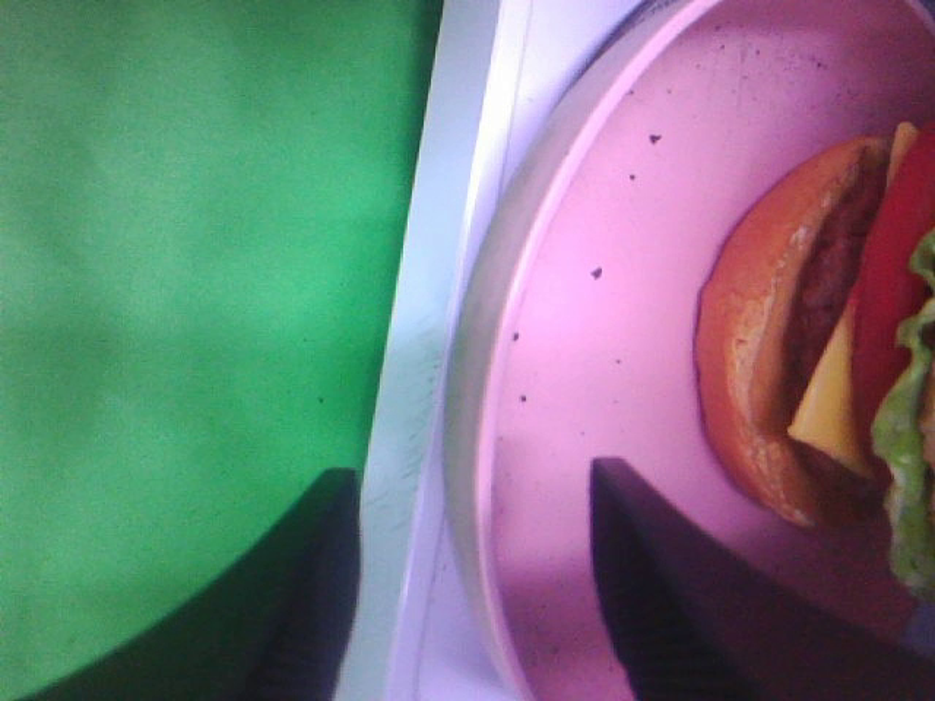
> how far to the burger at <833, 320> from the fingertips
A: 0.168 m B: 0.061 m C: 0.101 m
C
